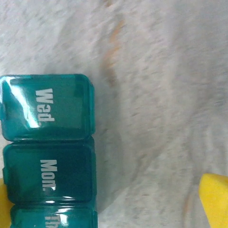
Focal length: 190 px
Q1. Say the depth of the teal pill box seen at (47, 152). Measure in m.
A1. 0.08 m

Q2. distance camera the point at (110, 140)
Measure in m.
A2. 0.10 m

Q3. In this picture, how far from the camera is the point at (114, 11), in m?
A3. 0.09 m

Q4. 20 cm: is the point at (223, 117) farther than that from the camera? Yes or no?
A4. no

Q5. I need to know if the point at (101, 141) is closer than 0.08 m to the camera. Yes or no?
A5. no

